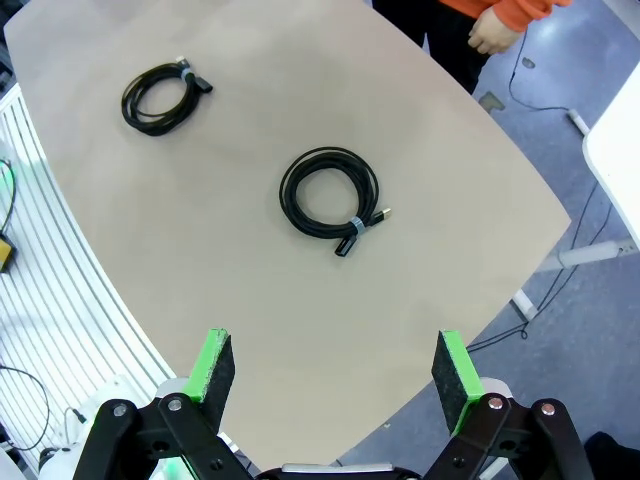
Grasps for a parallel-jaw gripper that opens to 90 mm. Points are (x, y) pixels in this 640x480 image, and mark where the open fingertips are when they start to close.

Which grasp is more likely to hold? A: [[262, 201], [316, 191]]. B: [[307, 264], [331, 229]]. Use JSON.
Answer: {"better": "A", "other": "finger_hits_object"}

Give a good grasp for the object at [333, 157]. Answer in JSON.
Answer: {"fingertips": [[298, 246], [324, 212]]}

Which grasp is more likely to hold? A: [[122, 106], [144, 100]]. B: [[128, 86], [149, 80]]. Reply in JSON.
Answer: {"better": "A", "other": "finger_hits_object"}

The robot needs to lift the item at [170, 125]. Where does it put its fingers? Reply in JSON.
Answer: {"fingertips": [[123, 127], [147, 109]]}

